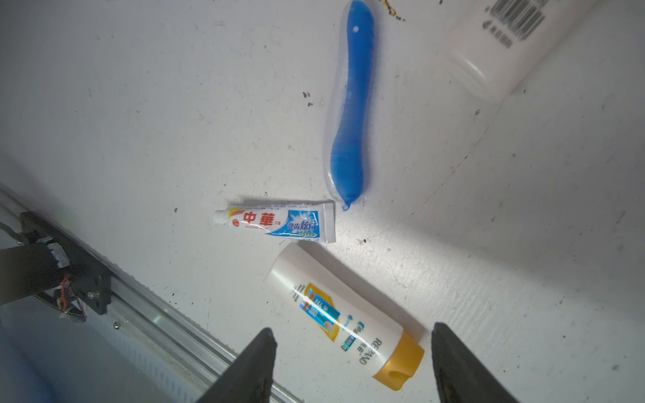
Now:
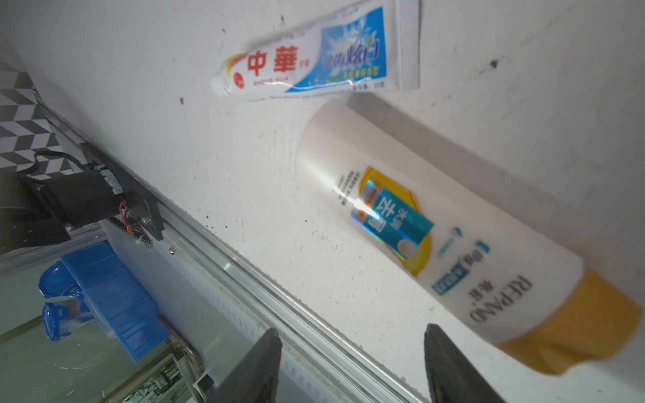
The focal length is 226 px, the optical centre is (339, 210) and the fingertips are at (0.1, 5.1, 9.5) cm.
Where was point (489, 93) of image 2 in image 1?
[364, 251]
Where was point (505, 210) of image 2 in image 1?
[375, 304]
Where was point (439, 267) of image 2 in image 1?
[343, 336]
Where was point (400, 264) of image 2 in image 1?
[326, 334]
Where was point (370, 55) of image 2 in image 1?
[311, 227]
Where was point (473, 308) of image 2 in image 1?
[360, 357]
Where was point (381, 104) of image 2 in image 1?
[317, 246]
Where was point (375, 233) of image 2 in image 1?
[312, 316]
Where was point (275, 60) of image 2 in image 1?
[261, 219]
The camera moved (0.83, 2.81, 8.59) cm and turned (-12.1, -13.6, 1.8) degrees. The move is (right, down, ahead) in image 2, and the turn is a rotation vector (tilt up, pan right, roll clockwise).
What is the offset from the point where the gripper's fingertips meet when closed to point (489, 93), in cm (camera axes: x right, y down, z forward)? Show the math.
Match in image 1: (364, 251)
Lens distortion: small, but non-square pixels can throw off triangulation
Depth ≈ 7.2 cm
Right of the camera ≈ 4.7 cm
Down from the camera ≈ -3.5 cm
Offset = (right, down, depth) - fingertips = (4.7, -3.5, 7.2) - (0.1, 5.1, 9.5) = (4.6, -8.6, -2.3) cm
Would the fingertips close on that exact spot? no
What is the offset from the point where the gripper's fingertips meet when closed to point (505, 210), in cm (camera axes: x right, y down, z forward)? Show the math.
Match in image 1: (375, 304)
Lens distortion: small
Corrected for the turn = (375, 304) rotated by (12.1, 13.6, -1.8) degrees = (431, 254)
Shift in x = 431 - 505 = -74 px
Pixels from centre = 431 - 339 = 92 px
Depth = (focal length × move right - pixels from centre × move ahead) / shift = (226 × 0.83 - 92 × 8.59) / (-74) = (187.58 - 790.28) / (-74) = -602.7 / (-74) = 8.1 cm
Right of the camera = (x - centre x) × depth / focal length = (505 - 339) × 8.1 / 226 = 5.9 cm
Down from the camera = (y - centre y) × depth / focal length = (210 - 210) × 8.1 / 226 = 0.0 cm
Offset = (right, down, depth) - fingertips = (5.9, 0.0, 8.1) - (0.1, 5.1, 9.5) = (5.8, -5.1, -1.4) cm
Would the fingertips close on that exact spot? no
